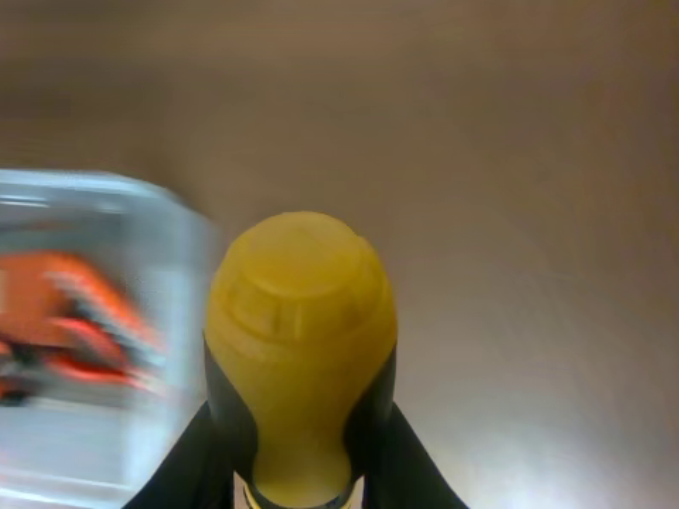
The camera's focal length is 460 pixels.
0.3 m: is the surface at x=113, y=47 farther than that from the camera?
yep
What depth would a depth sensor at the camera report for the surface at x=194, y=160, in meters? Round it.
0.35
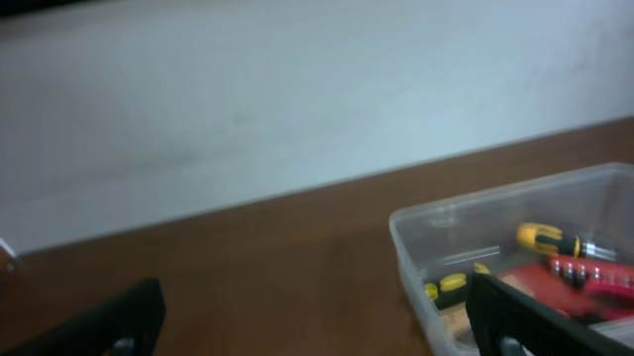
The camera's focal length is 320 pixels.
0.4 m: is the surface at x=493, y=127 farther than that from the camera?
yep
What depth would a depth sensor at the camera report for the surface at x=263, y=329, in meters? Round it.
0.41
